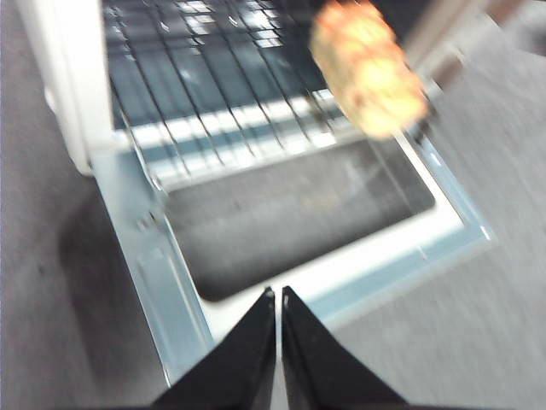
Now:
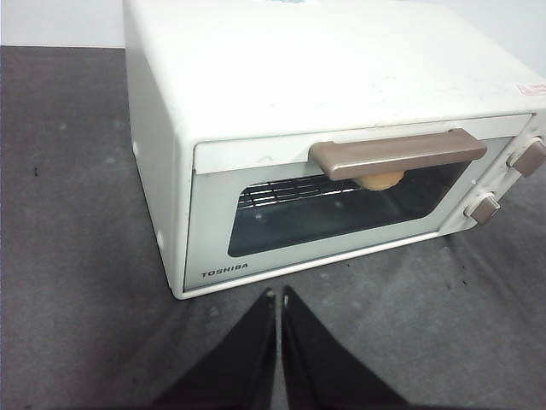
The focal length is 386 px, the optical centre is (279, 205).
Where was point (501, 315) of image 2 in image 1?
hidden
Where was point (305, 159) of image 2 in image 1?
out of view
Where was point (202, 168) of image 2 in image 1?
out of view
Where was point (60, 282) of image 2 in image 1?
out of view
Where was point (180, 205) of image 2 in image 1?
[42, 31]
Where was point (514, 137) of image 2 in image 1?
out of view
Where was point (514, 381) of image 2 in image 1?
hidden
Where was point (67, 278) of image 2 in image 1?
out of view
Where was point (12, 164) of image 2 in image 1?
out of view
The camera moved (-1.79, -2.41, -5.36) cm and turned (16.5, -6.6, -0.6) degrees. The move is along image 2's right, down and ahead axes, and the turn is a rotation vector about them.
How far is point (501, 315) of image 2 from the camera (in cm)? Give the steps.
In image 1: hidden, so can't triangulate
Estimated depth: about 43.2 cm
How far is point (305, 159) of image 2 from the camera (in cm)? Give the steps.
In image 1: out of view, so can't triangulate
Estimated depth: about 25.6 cm
